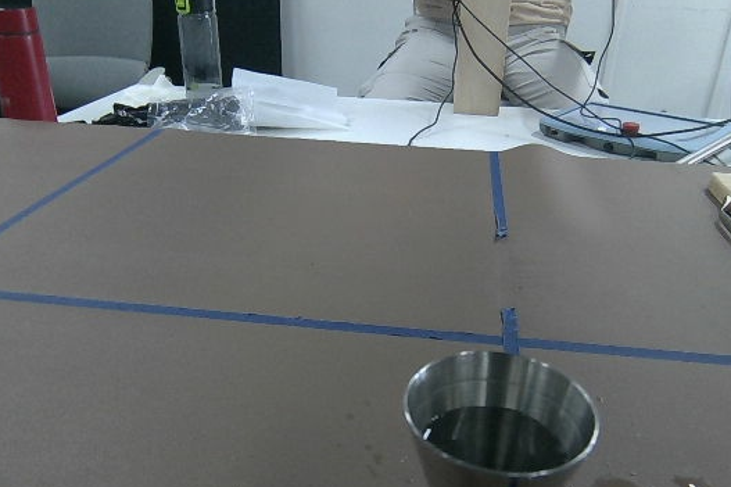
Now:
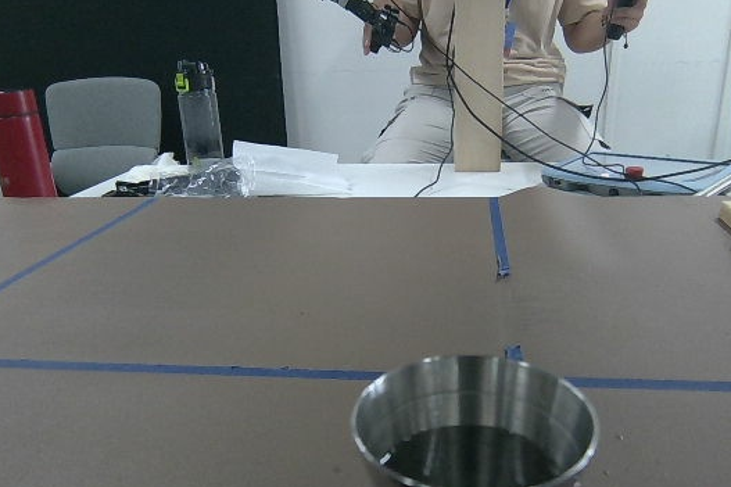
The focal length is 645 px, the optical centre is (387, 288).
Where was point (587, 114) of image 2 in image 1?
[589, 60]
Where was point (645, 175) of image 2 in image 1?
[641, 132]
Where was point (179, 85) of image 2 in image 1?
[180, 5]
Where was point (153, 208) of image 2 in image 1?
[157, 141]
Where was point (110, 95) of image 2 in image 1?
[99, 2]
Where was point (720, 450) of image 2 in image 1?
[687, 416]
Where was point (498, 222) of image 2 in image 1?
[498, 179]
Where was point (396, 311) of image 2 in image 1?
[400, 266]
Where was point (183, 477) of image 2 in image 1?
[213, 416]
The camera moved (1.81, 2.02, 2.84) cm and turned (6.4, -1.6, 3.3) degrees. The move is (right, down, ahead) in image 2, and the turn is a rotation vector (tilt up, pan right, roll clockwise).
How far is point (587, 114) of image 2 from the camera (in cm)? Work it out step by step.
In image 1: (589, 60)
Lens distortion: small
Corrected for the turn = (589, 60) rotated by (-6.4, 1.6, -3.3) degrees = (591, 125)
Parallax in y = 125 - 114 = 11 px
Pixels from centre = 125 - 288 = -163 px
Depth = (focal length × move down - pixels from centre × move ahead) / parallax = (645 × 2.02 - (-163) × 2.84) / 11 = (1302.9 - (-462.92)) / 11 = 1765.82 / 11 = 160.5 cm
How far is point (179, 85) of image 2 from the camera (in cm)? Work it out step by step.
In image 1: (180, 5)
Lens distortion: small
Corrected for the turn = (180, 5) rotated by (-6.4, 1.6, -3.3) degrees = (194, 100)
Parallax in x = 194 - 179 = 15 px
Pixels from centre = 194 - 387 = -193 px
Depth = (focal length × move right - pixels from centre × move ahead) / parallax = (645 × 1.81 - (-193) × 2.84) / 15 = (1167.45 - (-548.12)) / 15 = 1715.57 / 15 = 114.4 cm
